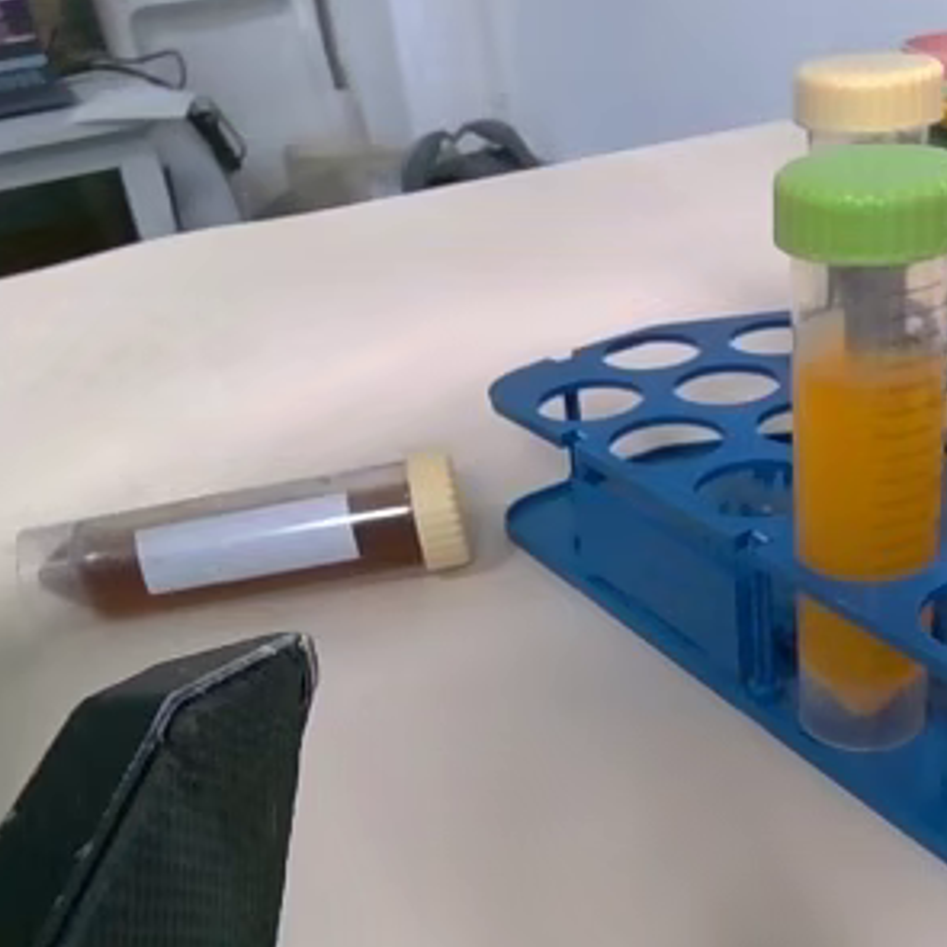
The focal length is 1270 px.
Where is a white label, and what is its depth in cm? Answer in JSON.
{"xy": [287, 537], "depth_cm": 32.7}
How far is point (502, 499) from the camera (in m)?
0.371
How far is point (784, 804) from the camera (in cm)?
25.1
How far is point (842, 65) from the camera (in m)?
0.288
